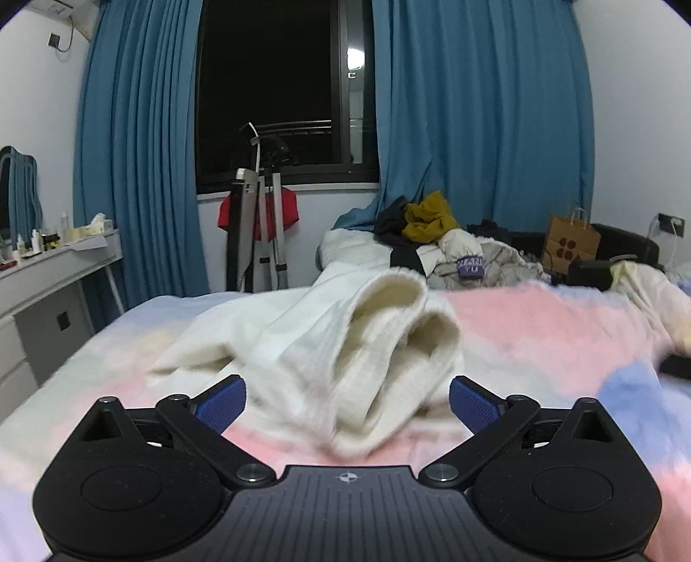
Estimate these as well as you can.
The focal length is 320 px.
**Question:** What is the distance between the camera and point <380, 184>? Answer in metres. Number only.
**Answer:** 1.562

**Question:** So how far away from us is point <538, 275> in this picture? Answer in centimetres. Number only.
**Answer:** 128.9

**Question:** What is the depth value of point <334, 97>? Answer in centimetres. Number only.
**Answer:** 169.4

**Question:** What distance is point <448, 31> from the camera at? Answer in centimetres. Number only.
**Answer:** 132.2

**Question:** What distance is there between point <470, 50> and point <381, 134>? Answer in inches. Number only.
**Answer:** 31.1

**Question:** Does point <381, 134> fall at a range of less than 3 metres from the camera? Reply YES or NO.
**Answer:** YES

